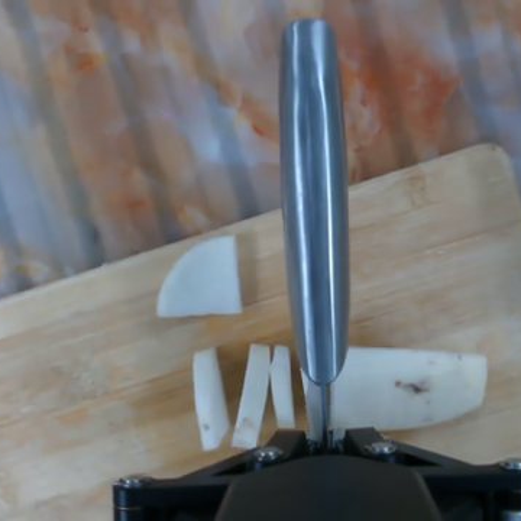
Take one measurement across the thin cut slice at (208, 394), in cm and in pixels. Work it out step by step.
Actual size ≈ 4.5 cm
Endpoints: (201, 351), (218, 448)
Size in the image = √((218 − 201)² + (448 − 351)²) = 98 px
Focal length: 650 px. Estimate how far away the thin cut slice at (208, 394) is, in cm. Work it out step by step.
Distance = focal length × actual size / size in the image = 650 × 4.5 / 98 = 29.8 cm
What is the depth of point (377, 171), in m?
0.316
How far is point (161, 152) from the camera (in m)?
0.322
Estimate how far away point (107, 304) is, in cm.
31.2
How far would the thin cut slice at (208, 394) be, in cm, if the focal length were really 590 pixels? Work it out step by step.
Distance = focal length × actual size / size in the image = 590 × 4.5 / 98 = 27.1 cm
